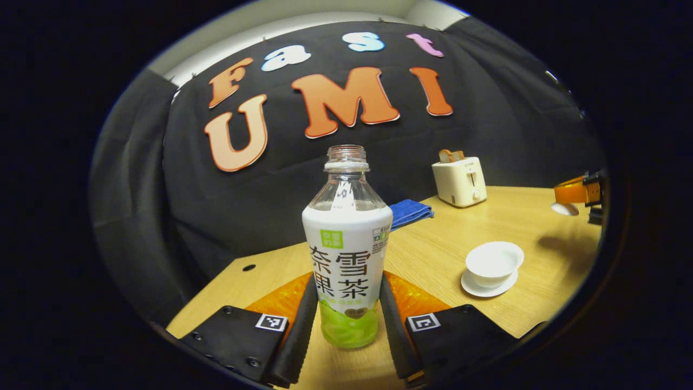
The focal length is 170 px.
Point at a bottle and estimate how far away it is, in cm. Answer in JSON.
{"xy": [347, 214], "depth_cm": 8.3}
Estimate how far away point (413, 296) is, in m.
0.089
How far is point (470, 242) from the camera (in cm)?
25.9
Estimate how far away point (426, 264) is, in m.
0.259
